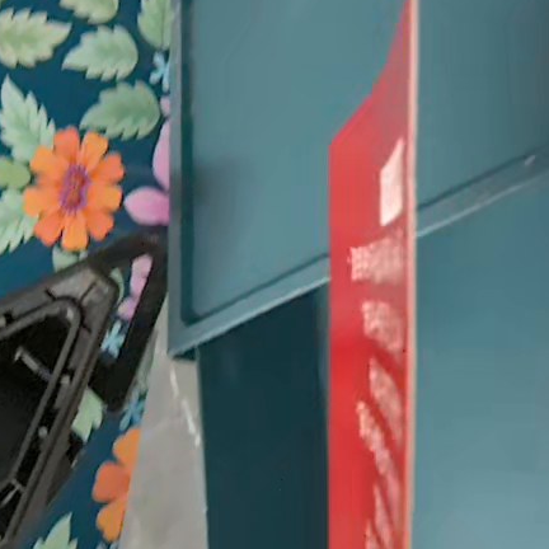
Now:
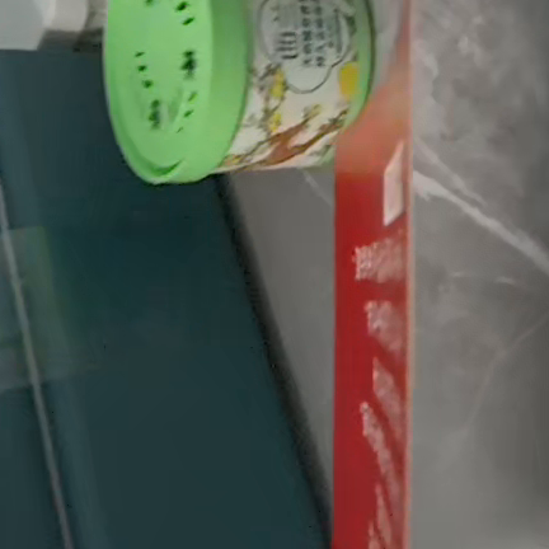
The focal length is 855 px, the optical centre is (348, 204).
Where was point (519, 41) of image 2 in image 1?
out of view
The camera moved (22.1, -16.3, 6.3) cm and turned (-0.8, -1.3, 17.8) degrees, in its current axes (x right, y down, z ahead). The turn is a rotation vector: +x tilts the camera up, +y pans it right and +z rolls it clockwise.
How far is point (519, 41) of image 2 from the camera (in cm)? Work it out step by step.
In image 1: out of view, so can't triangulate
Depth by eye ≈ 19.8 cm
